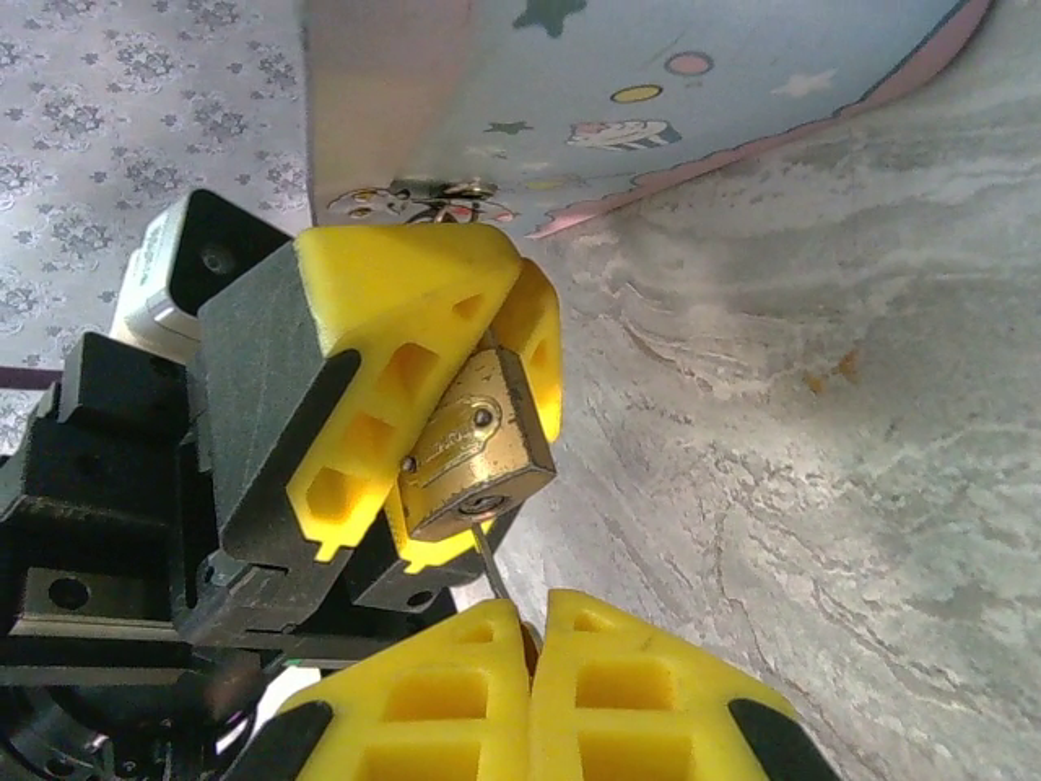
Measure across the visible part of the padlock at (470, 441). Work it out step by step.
Real size ~ 2.1 cm
Opposite edges: (403, 464), (538, 419)
Apparent size = sqrt((538 - 403)**2 + (464 - 419)**2) = 142 px
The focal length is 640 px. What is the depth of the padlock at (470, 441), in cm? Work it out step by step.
Distance = focal length * real size / apparent size = 640 * 2.1 / 142 = 9.5 cm
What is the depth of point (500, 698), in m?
0.065
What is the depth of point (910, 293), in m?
0.085
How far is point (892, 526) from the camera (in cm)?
9.1
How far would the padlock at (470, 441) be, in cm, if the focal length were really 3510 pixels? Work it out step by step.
Distance = focal length * real size / apparent size = 3510 * 2.1 / 142 = 51.9 cm
